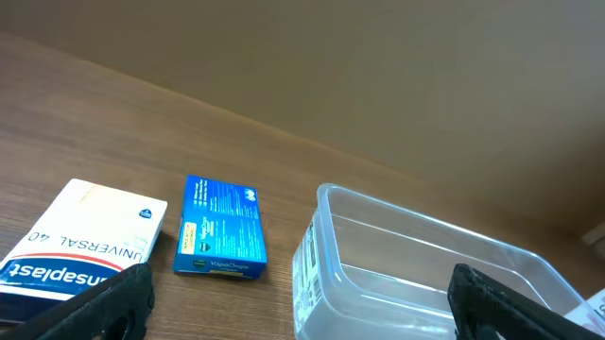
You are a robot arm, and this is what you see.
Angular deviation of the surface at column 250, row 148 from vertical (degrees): 90 degrees
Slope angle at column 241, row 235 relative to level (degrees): 3 degrees
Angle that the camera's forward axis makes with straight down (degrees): 62 degrees
